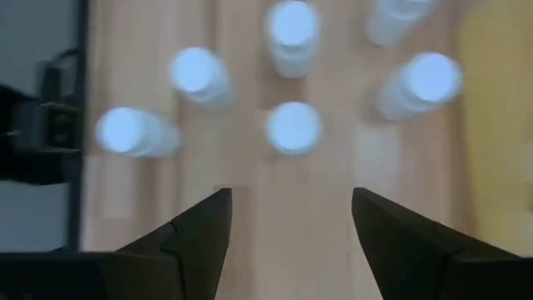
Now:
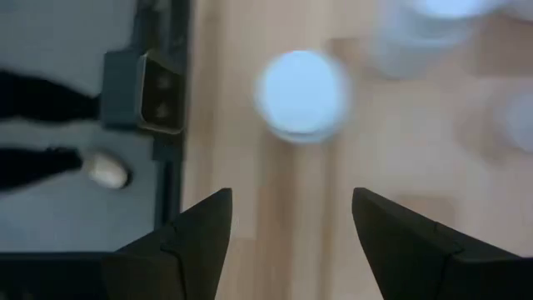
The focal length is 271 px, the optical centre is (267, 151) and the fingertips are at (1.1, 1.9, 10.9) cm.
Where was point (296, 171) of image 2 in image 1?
[156, 175]
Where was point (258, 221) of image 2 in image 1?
[129, 207]
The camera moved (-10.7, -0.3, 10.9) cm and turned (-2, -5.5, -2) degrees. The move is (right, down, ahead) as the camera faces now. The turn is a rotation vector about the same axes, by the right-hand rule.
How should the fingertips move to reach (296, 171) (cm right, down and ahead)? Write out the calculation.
Same point in image 1: (156, 175)
Lens distortion: small
With the camera's turn undone = (156, 175) rotated by (2, 5.5, 2) degrees = (185, 162)
Parallax in x = 185 − 296 = -111 px
Pixels from centre = 185 − 267 = -82 px
Depth = (focal length × move right − pixels from centre × move ahead) / parallax = (271 × (-10.7) − (-82) × 10.9) / (-111) = (-2899.7 − (-893.8)) / (-111) = -2005.9 / (-111) = 18.1 cm
Right of the camera = (x − centre x) × depth / focal length = (296 − 267) × 18.1 / 271 = 1.9 cm
Down from the camera = (y − centre y) × depth / focal length = (171 − 151) × 18.1 / 271 = 1.3 cm
From the fingertips = (right, down, depth) − fingertips = (1.9, 1.3, 18.1) − (1.1, 1.9, 10.9) = (0.8, -0.6, 7.2) cm
Between the fingers? no
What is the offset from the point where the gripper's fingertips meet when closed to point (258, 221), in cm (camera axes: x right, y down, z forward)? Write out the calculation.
Same point in image 1: (129, 207)
Lens distortion: small
With the camera's turn undone = (129, 207) rotated by (2, 5.5, 2) degrees = (159, 191)
Parallax in x = 159 − 258 = -99 px
Pixels from centre = 159 − 267 = -108 px
Depth = (focal length × move right − pixels from centre × move ahead) / parallax = (271 × (-10.7) − (-108) × 10.9) / (-99) = (-2899.7 − (-1177.2)) / (-99) = -1722.5 / (-99) = 17.4 cm
Right of the camera = (x − centre x) × depth / focal length = (258 − 267) × 17.4 / 271 = -0.6 cm
Down from the camera = (y − centre y) × depth / focal length = (221 − 151) × 17.4 / 271 = 4.5 cm
From the fingertips = (right, down, depth) − fingertips = (-0.6, 4.5, 17.4) − (1.1, 1.9, 10.9) = (-1.7, 2.6, 6.5) cm
Between the fingers? no
